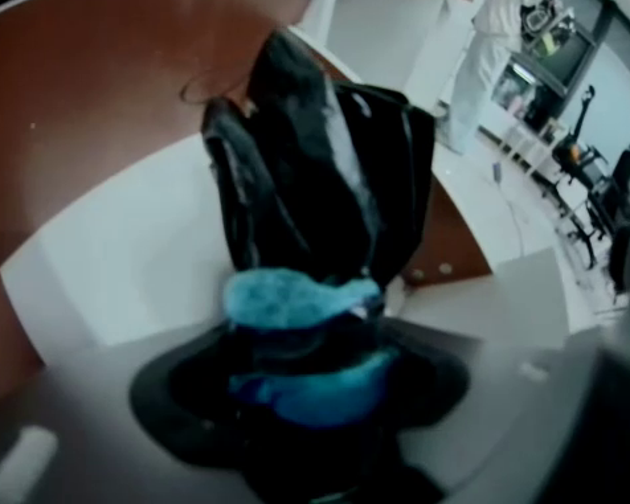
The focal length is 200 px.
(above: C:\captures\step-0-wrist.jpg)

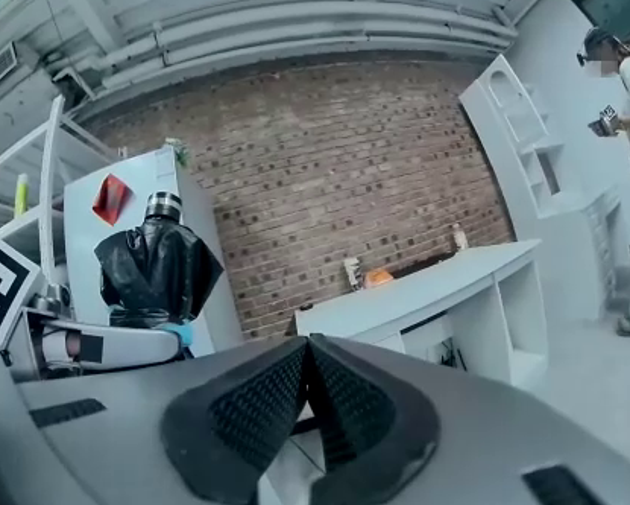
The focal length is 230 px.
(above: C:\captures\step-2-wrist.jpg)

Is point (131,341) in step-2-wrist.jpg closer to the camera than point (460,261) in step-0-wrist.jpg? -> yes
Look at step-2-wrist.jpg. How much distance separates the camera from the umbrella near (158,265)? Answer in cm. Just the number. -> 18.4
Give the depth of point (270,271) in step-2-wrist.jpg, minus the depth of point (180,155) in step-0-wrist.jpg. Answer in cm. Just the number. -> 117.7
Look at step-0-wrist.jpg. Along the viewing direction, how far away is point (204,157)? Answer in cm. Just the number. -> 13.9
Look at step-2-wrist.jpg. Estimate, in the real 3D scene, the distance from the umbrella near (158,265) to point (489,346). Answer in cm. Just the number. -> 134.1
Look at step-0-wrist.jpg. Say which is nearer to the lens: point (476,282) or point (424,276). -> point (476,282)
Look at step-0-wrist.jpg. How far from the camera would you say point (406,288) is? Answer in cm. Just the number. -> 22.4
